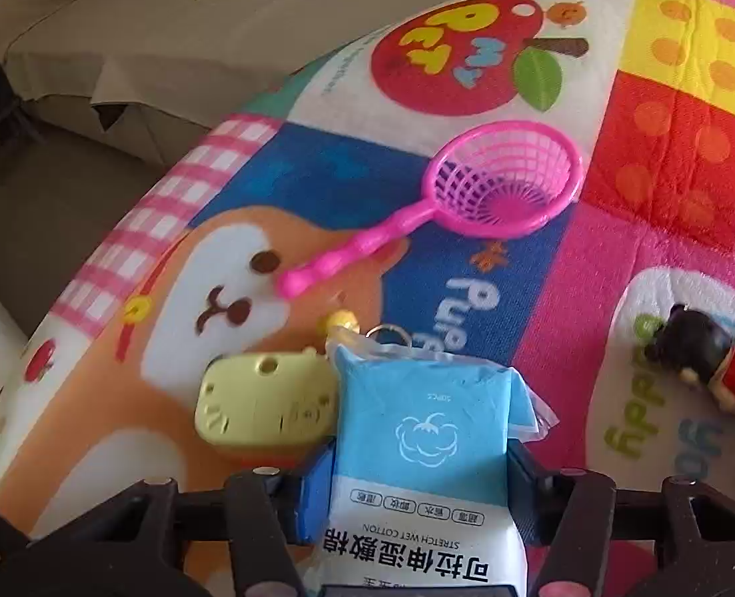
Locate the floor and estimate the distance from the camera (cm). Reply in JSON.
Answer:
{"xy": [46, 200], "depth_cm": 122.7}

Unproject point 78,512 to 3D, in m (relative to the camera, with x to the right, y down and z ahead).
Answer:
(-0.131, 0.091, 0.179)

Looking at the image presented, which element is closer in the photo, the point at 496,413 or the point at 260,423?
the point at 496,413

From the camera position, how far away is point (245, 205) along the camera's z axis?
0.922ft

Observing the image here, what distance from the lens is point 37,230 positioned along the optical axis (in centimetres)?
114.9

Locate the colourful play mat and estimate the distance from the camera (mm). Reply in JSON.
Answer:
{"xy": [679, 146], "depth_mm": 235}

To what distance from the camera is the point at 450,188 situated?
0.795ft

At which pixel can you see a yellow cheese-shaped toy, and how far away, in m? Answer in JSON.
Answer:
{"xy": [262, 410], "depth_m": 0.182}

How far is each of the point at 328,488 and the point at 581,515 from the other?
0.207 feet

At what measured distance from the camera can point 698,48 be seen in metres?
0.232

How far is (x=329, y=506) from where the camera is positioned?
0.113 meters

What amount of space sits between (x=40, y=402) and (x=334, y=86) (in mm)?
265

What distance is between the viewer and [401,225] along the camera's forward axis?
230 millimetres

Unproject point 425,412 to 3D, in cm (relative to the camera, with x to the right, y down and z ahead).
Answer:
(1.4, 2.9, 12.3)

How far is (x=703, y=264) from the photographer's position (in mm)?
218

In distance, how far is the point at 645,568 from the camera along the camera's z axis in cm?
13.8

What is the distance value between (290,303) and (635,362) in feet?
0.525

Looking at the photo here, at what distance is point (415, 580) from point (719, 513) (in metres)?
0.068

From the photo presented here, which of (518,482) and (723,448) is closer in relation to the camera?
(518,482)

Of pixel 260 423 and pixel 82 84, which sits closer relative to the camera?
pixel 260 423

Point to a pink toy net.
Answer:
[479,196]
